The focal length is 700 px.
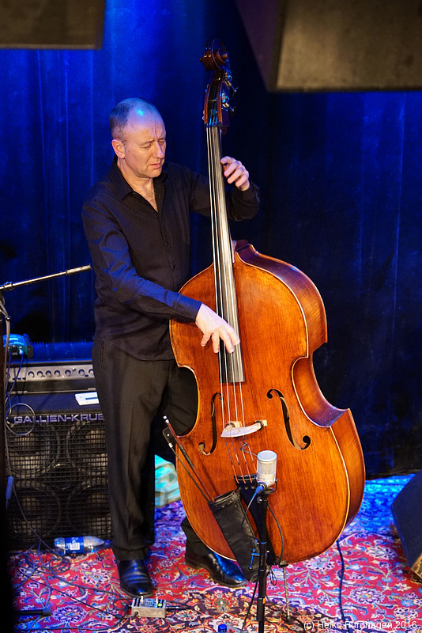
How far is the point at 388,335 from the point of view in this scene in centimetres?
376

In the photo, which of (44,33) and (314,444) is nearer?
(314,444)

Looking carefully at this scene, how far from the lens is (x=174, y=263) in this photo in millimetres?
2645

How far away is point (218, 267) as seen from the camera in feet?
7.68

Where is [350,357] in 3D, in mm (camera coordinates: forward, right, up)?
(3760, 753, -220)

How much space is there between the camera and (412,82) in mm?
3422

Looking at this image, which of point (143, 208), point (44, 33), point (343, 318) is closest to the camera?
point (143, 208)

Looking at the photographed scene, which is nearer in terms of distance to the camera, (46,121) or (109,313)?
(109,313)

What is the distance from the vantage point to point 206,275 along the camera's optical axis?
7.81 ft

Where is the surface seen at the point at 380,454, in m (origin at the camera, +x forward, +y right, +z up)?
(3.85, 0.94, -0.76)

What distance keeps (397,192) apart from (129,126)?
1.70 metres

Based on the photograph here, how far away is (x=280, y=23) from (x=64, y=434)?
2.09 m

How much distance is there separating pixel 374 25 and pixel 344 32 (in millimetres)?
148

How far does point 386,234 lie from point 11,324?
200 centimetres

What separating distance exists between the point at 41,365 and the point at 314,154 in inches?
68.0

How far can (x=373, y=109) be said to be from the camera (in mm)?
3547

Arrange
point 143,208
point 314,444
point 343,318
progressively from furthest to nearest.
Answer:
point 343,318, point 143,208, point 314,444

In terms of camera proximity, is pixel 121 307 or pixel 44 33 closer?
pixel 121 307

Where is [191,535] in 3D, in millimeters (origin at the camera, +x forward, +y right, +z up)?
(2850, -79, -894)

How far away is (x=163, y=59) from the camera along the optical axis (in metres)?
3.39

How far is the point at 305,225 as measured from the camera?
11.9ft

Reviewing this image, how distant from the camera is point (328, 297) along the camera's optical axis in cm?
371

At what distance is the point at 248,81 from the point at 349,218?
2.85ft
